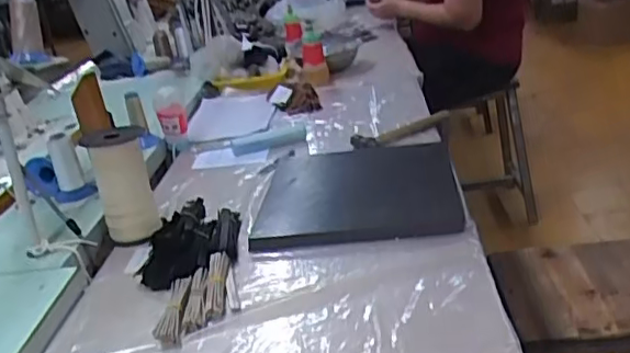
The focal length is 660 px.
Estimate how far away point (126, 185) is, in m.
0.946
